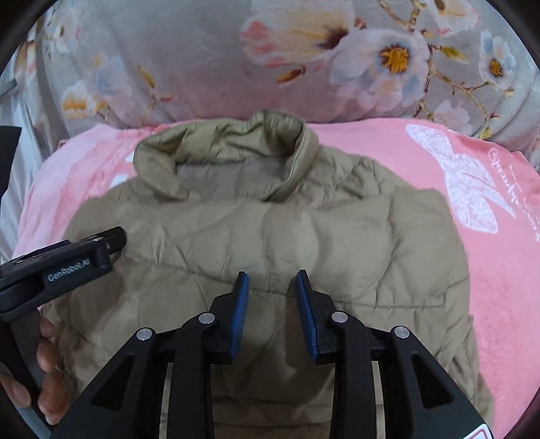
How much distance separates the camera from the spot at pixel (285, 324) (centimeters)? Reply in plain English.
I'd say 10.1 centimeters.
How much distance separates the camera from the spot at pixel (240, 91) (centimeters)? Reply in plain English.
I'd say 32.5 centimeters.
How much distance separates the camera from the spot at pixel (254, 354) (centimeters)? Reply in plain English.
I'd say 9.2 centimeters.
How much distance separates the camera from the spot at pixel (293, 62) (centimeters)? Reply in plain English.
I'd say 26.0 centimeters.
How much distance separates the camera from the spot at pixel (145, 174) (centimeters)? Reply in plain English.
I'd say 19.5 centimeters.
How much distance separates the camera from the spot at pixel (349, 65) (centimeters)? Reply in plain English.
I'd say 25.3 centimeters.
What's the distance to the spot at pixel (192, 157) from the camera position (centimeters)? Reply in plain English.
26.7 centimeters from the camera.
